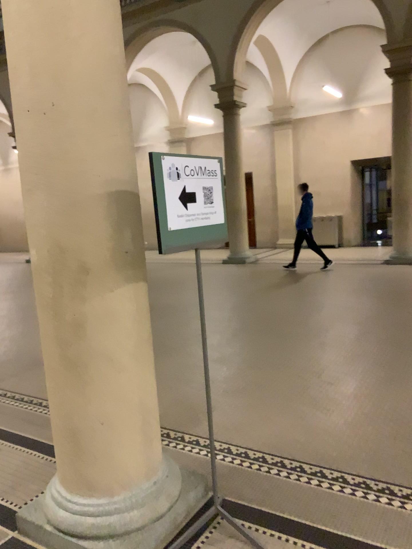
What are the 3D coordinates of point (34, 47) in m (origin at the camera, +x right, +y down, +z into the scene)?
(-0.70, -0.91, 1.89)

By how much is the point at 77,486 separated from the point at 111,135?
1.64 m

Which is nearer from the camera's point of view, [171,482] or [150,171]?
[150,171]

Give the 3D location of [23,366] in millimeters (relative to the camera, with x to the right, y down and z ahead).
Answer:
(-1922, 1041, 4863)

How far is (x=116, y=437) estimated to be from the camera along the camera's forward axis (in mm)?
2125

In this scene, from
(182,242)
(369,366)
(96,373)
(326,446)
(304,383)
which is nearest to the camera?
(182,242)

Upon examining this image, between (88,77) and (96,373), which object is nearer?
(88,77)

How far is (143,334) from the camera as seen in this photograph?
2.22 m

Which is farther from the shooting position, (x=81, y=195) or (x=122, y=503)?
(x=122, y=503)

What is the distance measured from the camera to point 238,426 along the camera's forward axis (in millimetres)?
3277

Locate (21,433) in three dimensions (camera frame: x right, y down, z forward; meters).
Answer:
(-1.38, 1.24, 3.45)

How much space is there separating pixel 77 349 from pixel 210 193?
92 cm

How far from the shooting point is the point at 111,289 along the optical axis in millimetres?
2062

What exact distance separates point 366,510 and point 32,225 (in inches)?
84.6

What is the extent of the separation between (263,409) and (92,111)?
252 cm

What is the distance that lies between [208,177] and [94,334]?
867 mm

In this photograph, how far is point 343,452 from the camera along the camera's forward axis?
2879mm

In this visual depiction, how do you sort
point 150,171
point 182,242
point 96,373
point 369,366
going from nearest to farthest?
point 150,171 < point 182,242 < point 96,373 < point 369,366

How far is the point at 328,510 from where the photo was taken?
7.72ft

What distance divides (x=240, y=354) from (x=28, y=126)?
338 centimetres

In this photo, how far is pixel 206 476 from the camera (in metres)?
2.69

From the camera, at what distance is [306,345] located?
4.85 metres

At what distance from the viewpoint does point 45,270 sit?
2.06 metres
